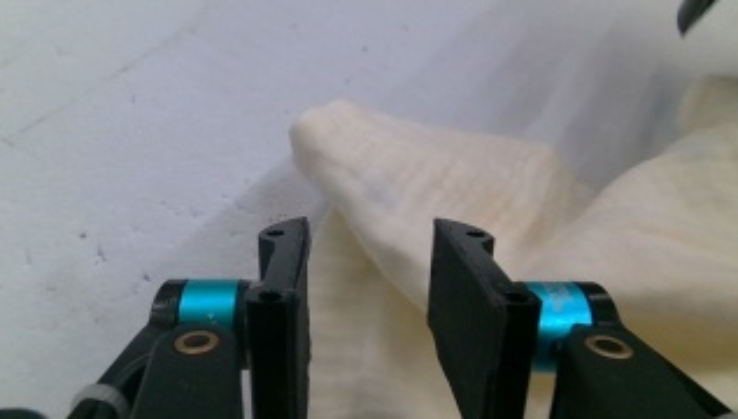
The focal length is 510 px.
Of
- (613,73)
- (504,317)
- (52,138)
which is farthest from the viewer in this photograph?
(613,73)

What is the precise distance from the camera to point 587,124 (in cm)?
26.0

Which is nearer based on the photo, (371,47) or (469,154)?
(469,154)

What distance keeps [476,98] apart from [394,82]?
0.132 ft

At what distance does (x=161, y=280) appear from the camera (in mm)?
152

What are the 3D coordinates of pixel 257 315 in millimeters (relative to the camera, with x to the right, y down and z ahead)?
(-16, 15, 71)

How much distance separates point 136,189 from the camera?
6.62 inches

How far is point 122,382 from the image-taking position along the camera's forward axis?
0.064m

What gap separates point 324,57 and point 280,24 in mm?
27

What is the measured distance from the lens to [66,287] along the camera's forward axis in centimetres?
14.2

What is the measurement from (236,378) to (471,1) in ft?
0.922

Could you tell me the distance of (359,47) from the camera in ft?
0.802

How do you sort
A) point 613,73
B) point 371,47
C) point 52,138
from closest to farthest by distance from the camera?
point 52,138 → point 371,47 → point 613,73

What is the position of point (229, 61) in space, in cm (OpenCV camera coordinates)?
(-6.0, -6.3, 21.5)

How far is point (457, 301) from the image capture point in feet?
0.286

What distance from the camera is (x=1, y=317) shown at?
0.132 metres

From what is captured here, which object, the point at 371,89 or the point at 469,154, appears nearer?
the point at 469,154

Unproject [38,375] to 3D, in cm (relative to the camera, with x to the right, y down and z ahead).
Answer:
(-9.0, 4.5, 12.7)

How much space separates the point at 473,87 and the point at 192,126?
0.135 metres

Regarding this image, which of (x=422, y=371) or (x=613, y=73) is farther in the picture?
(x=613, y=73)

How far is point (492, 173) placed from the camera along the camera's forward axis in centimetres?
20.3

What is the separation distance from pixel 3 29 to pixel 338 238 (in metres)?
0.158

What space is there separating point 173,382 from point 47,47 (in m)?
0.189
